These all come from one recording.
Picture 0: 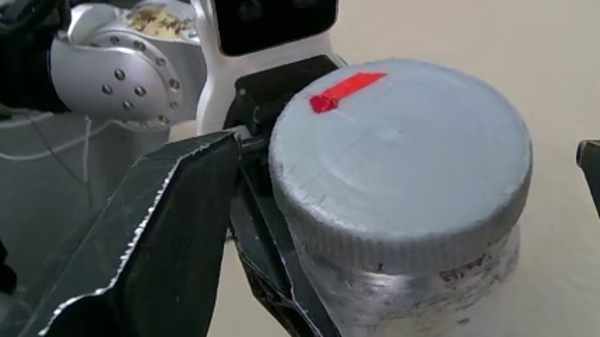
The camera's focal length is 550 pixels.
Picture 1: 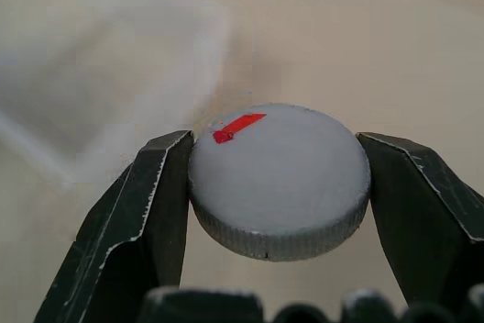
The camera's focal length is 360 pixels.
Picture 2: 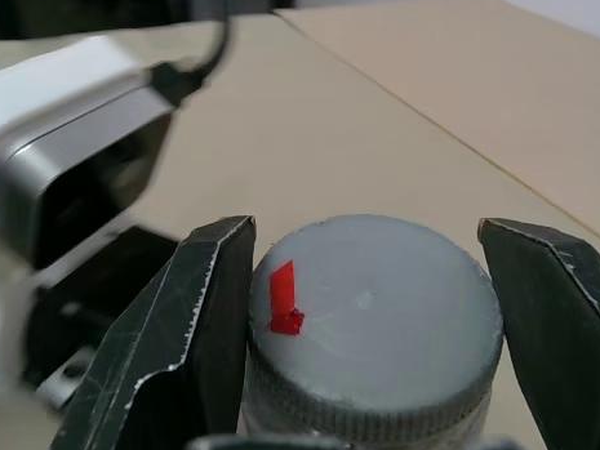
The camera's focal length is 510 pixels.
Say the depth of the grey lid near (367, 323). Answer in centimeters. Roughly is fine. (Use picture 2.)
8
